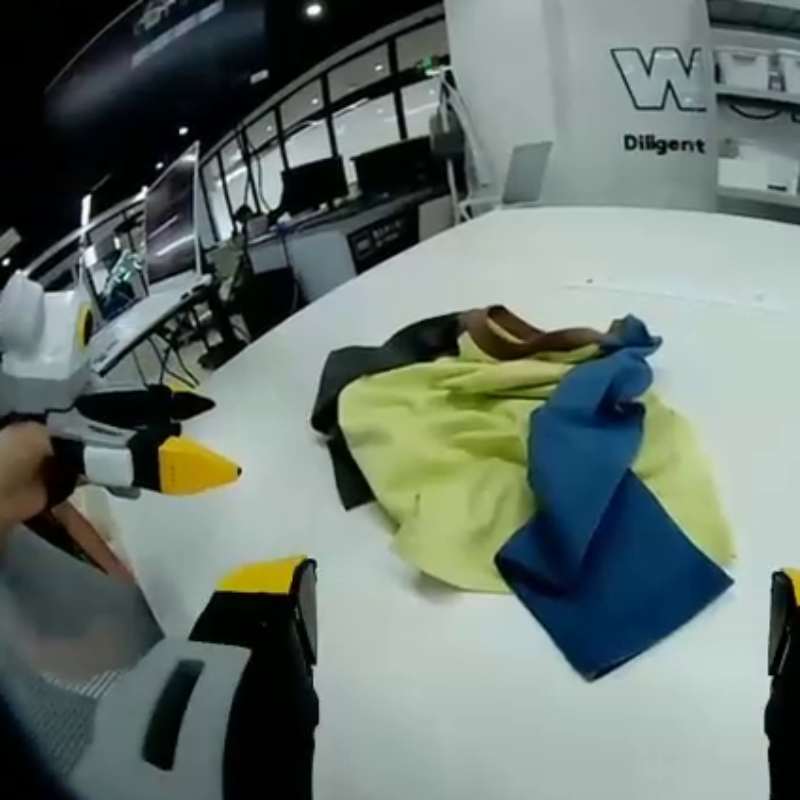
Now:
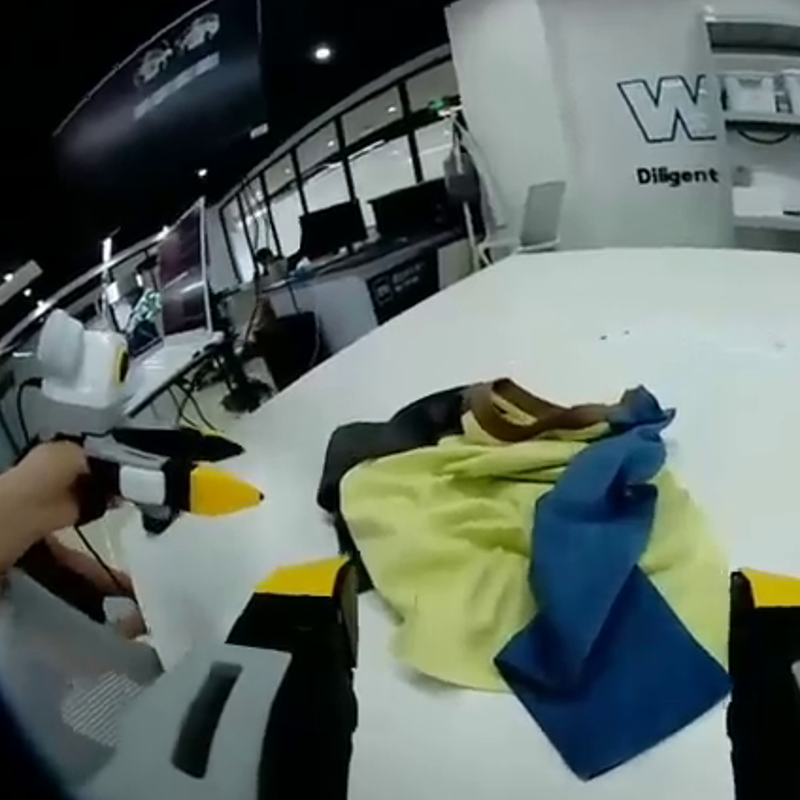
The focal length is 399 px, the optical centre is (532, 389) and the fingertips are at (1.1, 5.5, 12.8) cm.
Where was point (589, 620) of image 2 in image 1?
[586, 518]
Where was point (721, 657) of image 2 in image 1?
[713, 556]
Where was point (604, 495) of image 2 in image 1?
[596, 408]
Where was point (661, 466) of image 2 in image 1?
[648, 387]
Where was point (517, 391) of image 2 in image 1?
[511, 317]
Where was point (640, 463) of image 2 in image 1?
[629, 381]
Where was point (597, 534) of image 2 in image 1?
[591, 440]
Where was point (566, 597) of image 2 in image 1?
[564, 496]
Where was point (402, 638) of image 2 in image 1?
[402, 541]
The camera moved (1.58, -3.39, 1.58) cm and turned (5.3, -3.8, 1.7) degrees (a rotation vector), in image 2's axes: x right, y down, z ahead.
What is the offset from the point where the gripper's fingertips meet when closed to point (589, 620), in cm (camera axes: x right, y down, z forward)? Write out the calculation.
Match in image 1: (586, 518)
Lens distortion: too large to triangulate
Depth ≈ 17.1 cm
Right of the camera ≈ 2.8 cm
Down from the camera ≈ 11.3 cm
From the fingertips = (right, down, depth) - fingertips = (2.8, 11.3, 17.1) - (1.1, 5.5, 12.8) = (1.7, 5.8, 4.3) cm
Between the fingers? no
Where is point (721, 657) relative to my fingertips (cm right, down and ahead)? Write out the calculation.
Match in image 1: (713, 556)
Lens distortion: too large to triangulate
Depth ≈ 15.5 cm
Right of the camera ≈ 9.8 cm
Down from the camera ≈ 13.9 cm
From the fingertips = (right, down, depth) - fingertips = (9.8, 13.9, 15.5) - (1.1, 5.5, 12.8) = (8.7, 8.4, 2.7) cm
Between the fingers? no
